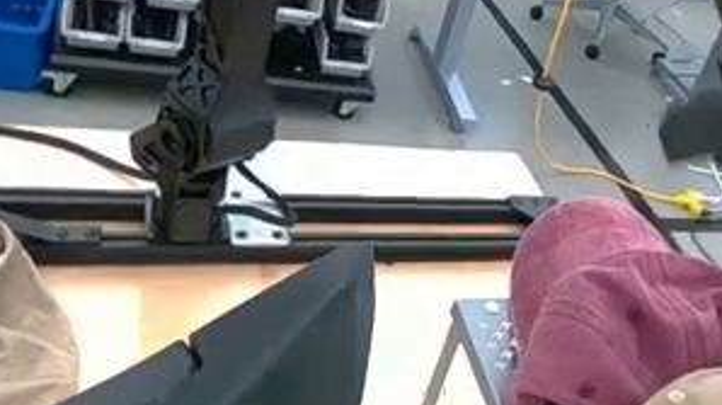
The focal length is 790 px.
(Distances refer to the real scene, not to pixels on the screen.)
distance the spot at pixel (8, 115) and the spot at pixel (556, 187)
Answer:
1.55 meters
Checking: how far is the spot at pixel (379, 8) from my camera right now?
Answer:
2.36 meters
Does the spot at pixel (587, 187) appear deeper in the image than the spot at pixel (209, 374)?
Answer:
Yes
